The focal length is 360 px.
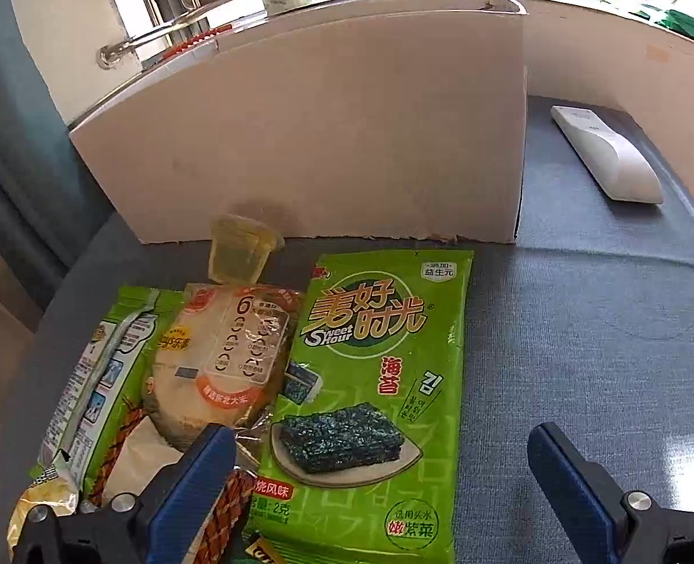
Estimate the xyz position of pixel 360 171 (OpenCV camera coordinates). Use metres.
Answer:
(0.006, -0.053, 0.165)

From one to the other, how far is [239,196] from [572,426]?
0.205m

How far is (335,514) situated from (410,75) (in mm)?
162

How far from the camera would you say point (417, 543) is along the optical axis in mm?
86

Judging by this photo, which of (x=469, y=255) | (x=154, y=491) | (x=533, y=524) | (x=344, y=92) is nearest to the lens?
(x=154, y=491)

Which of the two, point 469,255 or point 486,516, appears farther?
point 469,255

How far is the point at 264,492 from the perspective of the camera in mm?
108

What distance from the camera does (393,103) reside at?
0.133 metres

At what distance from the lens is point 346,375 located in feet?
0.431

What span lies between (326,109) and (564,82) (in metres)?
0.322

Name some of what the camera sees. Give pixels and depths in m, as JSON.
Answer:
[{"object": "white box", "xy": [327, 134], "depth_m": 0.153}, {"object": "green seaweed packet", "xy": [373, 399], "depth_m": 0.123}, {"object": "rice-cake packet", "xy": [223, 353], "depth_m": 0.150}, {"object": "white remote", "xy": [606, 154], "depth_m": 0.186}]

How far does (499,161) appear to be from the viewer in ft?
0.455

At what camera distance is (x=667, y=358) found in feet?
0.366

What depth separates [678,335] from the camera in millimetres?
116

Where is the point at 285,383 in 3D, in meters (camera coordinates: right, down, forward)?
(-0.025, 0.040, 0.135)

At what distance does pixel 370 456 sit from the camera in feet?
0.357

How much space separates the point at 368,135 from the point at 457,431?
0.126 metres

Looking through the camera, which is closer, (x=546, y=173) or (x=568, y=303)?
(x=568, y=303)
